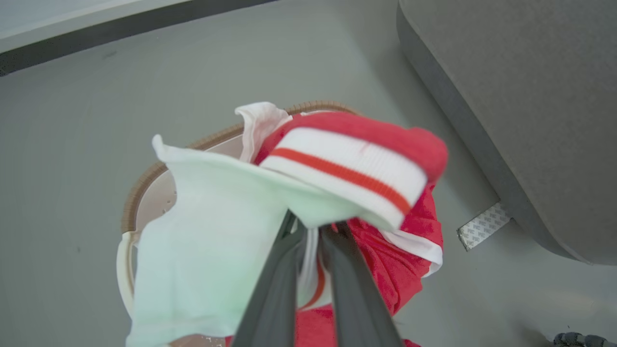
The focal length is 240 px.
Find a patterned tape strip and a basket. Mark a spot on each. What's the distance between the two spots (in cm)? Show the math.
Patterned tape strip: at (483, 225), depth ≈ 43.6 cm
Basket: at (139, 185), depth ≈ 23.3 cm
Gap in the image plane ≈ 50.7 cm
Depth gap = 43.6 − 23.3 = 20.3 cm
Distance = √(gap in the image plane² + depth gap²) = √(50.7² + 20.3²) = 54.6 cm
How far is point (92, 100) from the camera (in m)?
0.410
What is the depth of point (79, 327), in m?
0.314
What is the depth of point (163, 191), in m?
0.255
